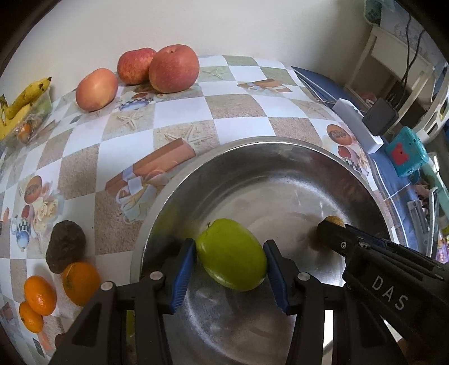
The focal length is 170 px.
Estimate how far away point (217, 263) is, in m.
0.097
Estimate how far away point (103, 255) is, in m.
0.113
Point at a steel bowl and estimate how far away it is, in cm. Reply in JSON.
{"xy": [252, 146], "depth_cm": 13.8}
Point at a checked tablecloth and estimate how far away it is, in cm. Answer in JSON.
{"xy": [182, 112], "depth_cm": 18.3}
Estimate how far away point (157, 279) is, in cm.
7.3
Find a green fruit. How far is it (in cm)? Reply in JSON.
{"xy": [231, 254], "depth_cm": 9.7}
